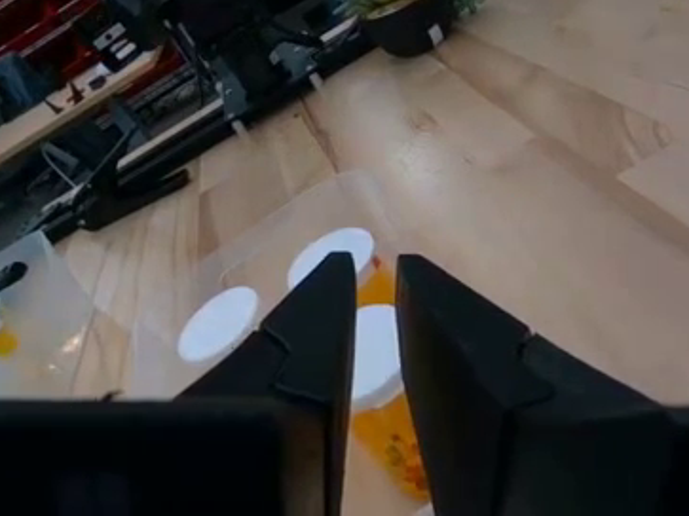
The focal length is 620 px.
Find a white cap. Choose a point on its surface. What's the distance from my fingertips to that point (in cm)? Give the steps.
Where the fingertips would meet: pixel (386, 288), depth ≈ 11.0 cm
White cap: pixel (221, 323), depth ≈ 29.1 cm
Forward = object depth − fingertip depth = 29.1 − 11.0 = 18.1 cm
Right of the fingertips ≈ -6.1 cm
Down from the fingertips ≈ 4.8 cm
Total distance = √(forward² + right² + down²) = √(18.1² + (-6.1)² + 4.8²) = 19.7 cm
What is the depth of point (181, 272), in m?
0.52
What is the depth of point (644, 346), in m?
0.25
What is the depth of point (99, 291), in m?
0.56
